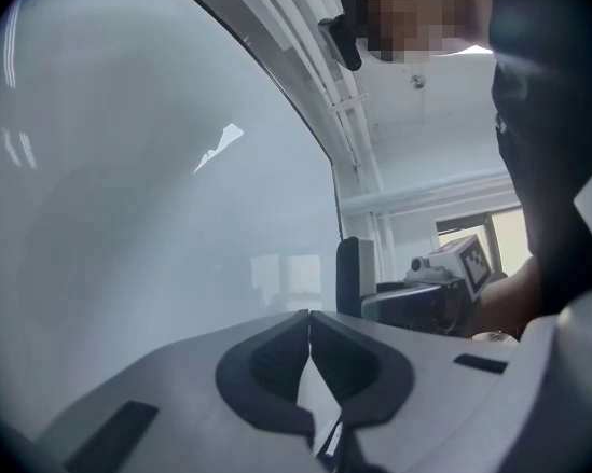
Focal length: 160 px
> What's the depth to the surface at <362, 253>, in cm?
15.9
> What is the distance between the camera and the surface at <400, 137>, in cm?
182.8
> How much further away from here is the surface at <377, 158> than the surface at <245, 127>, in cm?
171.0
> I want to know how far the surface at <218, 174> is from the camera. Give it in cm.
18.1
